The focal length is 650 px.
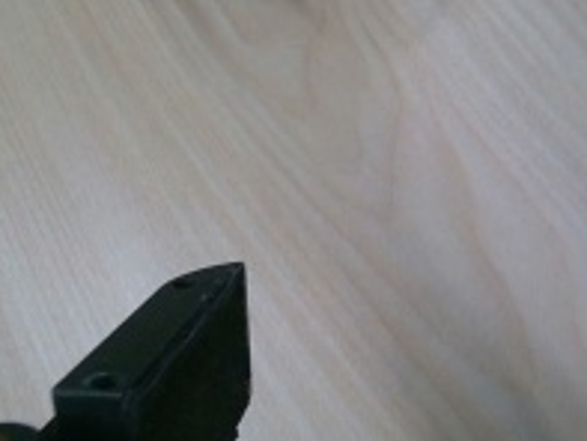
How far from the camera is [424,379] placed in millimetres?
150

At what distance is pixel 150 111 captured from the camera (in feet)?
0.659

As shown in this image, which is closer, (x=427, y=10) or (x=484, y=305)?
(x=484, y=305)

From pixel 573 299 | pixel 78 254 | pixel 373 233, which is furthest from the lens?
pixel 78 254

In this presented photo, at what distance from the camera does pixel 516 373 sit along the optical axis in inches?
5.65

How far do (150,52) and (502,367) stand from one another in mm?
139

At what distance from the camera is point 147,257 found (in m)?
0.184

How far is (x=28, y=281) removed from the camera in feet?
0.632

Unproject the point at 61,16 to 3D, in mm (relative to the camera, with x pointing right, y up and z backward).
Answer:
(-71, 64, -224)

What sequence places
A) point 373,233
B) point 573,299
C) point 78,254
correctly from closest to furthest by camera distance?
1. point 573,299
2. point 373,233
3. point 78,254

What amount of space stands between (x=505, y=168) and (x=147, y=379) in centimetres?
11.9

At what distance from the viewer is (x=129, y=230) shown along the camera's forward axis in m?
0.188

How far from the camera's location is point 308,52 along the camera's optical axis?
7.56 inches

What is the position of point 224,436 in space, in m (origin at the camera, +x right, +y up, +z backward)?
(-0.009, -0.029, -0.089)

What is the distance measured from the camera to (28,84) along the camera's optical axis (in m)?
0.218

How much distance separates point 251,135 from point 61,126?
60 millimetres

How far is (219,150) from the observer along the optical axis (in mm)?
189

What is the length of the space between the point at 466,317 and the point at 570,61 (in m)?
0.076

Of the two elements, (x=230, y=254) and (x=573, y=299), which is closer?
(x=573, y=299)

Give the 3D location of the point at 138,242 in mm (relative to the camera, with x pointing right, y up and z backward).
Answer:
(-41, -6, -186)

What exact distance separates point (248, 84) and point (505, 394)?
0.112 meters

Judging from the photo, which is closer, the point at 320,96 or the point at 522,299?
the point at 522,299
